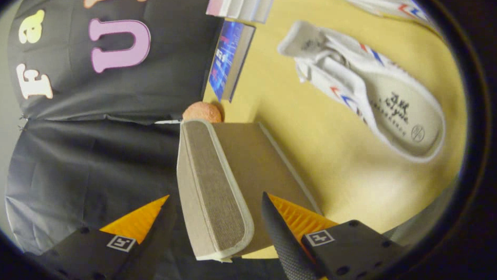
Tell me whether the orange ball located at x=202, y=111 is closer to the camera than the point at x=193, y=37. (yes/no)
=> yes
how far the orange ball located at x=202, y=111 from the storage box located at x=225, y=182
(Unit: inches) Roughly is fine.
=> 16 in
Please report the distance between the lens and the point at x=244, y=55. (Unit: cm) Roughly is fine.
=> 42 cm
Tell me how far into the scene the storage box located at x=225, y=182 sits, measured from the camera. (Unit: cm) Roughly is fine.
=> 22 cm
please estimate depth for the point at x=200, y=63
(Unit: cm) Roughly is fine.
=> 77 cm
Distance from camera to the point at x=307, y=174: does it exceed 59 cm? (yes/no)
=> no
